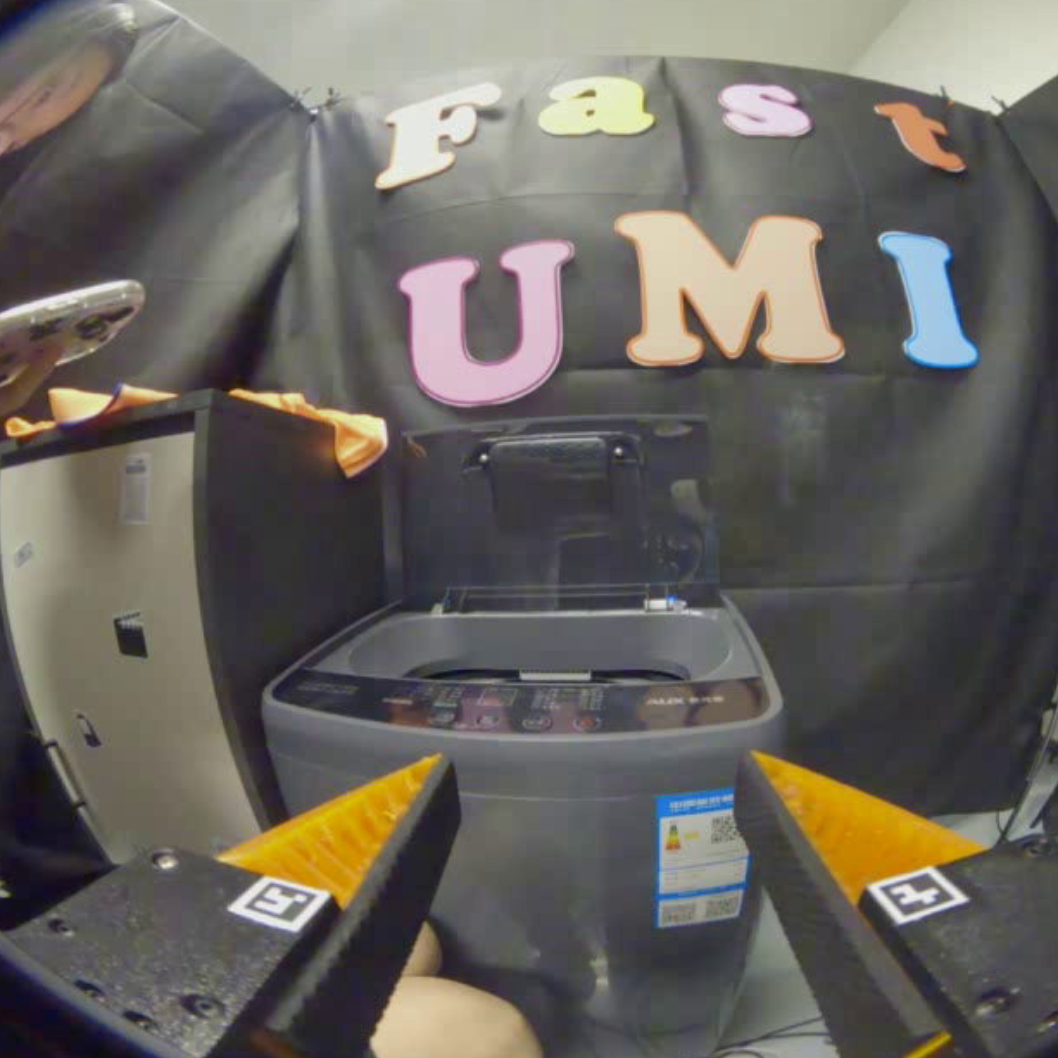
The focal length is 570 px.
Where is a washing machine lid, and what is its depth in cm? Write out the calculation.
Pixel: (553, 518)
Edges: (390, 516), (711, 511)
Apparent span = √((711 − 390)² + (516 − 511)²) = 321 px
Physical span ≈ 35.4 cm
Depth = focal length × physical span ÷ apparent span = 570 × 35.4 ÷ 321 = 62.9 cm
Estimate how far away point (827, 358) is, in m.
0.778
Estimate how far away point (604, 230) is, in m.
0.775
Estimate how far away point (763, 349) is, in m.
0.777
